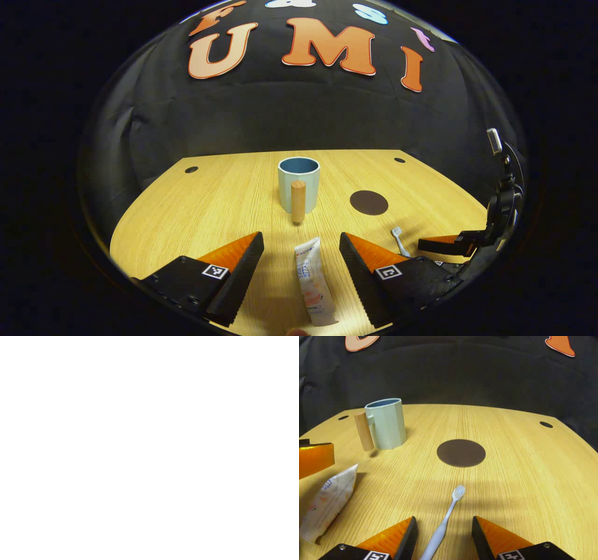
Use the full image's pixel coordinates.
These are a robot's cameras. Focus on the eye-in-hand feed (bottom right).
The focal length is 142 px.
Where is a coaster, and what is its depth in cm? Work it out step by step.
Pixel: (461, 452)
Edge pixels: (436, 453), (485, 453)
Size in the image = 485 - 436 = 49 px
True size ≈ 8.8 cm
Depth = focal length * true size / size in the image = 142 * 8.8 / 49 = 25.5 cm
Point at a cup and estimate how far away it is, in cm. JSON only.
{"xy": [386, 423], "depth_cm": 23.2}
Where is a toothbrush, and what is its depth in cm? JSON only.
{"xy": [436, 537], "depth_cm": 12.4}
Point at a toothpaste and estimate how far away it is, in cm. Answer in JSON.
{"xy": [327, 503], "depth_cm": 12.3}
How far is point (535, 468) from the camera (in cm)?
20.8
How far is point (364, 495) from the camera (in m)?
0.174
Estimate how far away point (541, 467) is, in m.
0.210
